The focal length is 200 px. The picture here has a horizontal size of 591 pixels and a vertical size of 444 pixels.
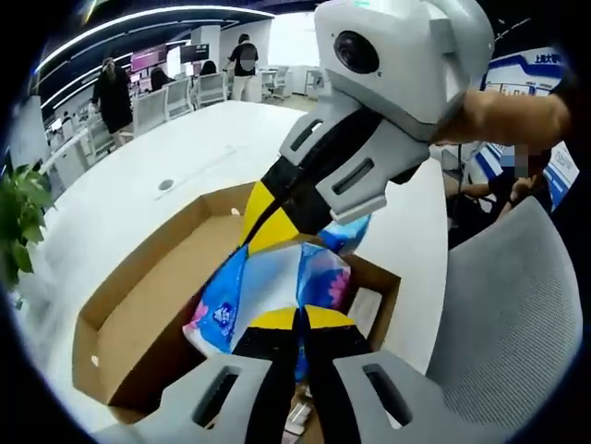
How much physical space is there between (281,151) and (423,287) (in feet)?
0.948

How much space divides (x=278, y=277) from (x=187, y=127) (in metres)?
0.798

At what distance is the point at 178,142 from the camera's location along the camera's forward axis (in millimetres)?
529

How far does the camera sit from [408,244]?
0.314 metres

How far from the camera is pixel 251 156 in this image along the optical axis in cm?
46.9

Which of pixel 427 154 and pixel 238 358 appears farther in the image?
pixel 427 154

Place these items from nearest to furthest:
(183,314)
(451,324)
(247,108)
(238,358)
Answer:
1. (238,358)
2. (183,314)
3. (451,324)
4. (247,108)

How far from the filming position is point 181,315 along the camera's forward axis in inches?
4.98

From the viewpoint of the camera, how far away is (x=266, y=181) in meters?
0.121

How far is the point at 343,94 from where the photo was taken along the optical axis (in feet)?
0.331

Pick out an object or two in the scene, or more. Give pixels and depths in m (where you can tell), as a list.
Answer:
- white paper slip (365,310): 0.168 m
- white table (185,148): 0.497 m
- grey mesh chair (517,305)
- open shoe box (138,305)
- green plant (18,217)

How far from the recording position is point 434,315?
22.0 cm

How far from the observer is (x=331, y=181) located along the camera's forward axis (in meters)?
0.102

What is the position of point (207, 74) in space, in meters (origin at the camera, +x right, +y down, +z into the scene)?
(-1.518, -2.317, 2.190)

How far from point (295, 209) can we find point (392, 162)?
58 mm

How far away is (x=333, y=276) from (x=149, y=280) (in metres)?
0.240

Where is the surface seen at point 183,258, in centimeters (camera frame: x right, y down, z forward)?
(-15.6, 5.0, 21.8)

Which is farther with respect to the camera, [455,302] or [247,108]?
[247,108]
